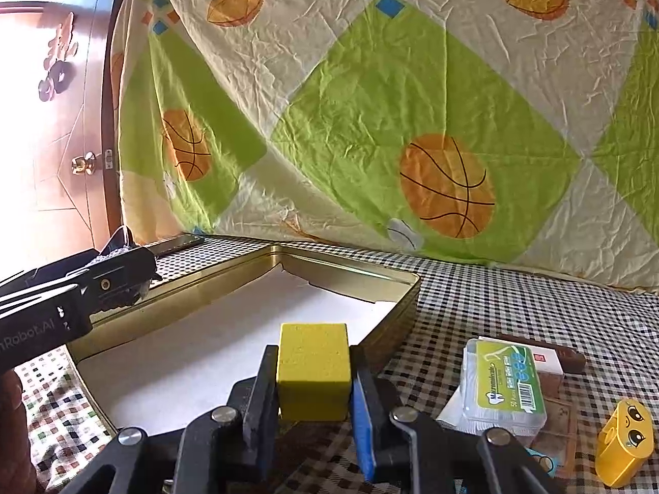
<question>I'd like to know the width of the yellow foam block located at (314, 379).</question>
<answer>2.4 centimetres</answer>
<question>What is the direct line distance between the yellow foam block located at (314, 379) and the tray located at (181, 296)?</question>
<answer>24.3 centimetres</answer>
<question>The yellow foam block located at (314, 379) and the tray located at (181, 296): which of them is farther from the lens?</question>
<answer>the tray</answer>
